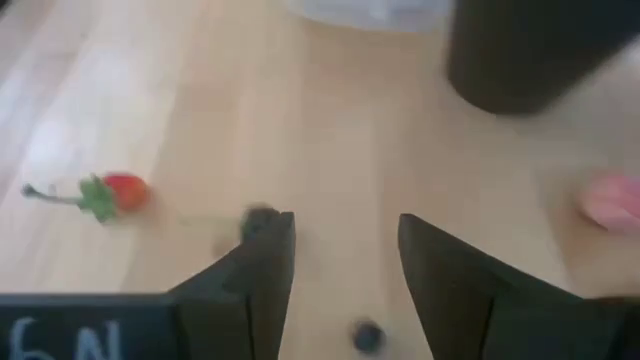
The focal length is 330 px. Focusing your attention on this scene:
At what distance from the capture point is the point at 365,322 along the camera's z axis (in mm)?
168

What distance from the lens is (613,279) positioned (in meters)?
0.168

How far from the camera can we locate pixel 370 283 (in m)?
0.178

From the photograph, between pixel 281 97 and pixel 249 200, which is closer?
pixel 249 200

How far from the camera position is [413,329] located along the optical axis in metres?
0.166

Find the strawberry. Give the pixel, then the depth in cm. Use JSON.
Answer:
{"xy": [114, 192], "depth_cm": 19.5}

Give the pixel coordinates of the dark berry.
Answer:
(258, 220)

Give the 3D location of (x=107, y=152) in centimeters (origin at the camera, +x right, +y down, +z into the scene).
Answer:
(-15.5, -1.9, 23.1)

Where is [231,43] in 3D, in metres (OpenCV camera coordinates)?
(-0.077, -0.116, 0.274)

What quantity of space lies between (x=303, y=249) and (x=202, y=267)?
2.39 inches

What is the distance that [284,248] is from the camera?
8.0cm

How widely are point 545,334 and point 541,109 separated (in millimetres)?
211

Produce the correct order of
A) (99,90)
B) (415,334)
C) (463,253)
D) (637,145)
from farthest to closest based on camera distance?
(99,90) → (637,145) → (415,334) → (463,253)

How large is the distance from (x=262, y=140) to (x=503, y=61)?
159 millimetres

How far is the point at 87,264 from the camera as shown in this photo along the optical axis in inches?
7.70

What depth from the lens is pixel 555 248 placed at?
17.8 cm

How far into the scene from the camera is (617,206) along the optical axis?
18.4 centimetres

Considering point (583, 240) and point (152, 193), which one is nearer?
point (583, 240)

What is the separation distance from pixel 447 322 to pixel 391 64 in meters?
0.213
